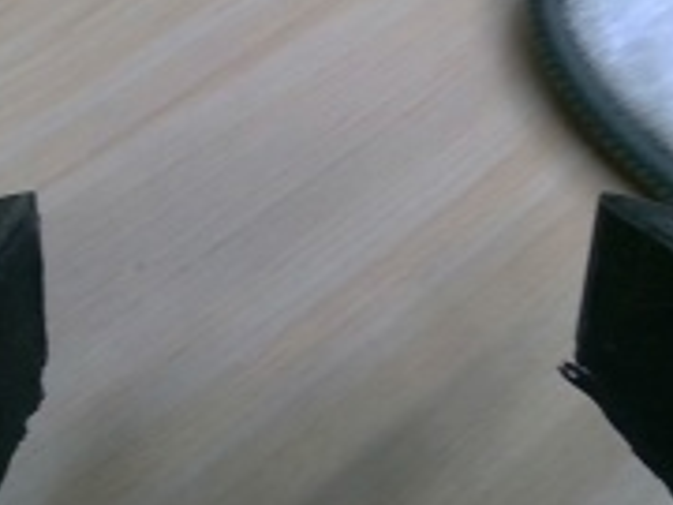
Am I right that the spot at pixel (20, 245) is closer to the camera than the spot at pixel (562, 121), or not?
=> Yes
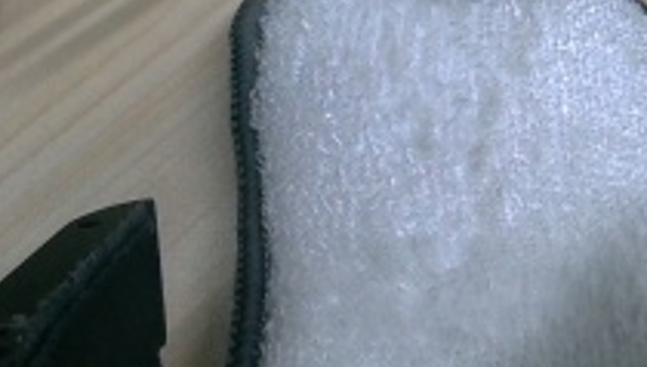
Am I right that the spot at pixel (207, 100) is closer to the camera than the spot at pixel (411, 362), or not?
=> No
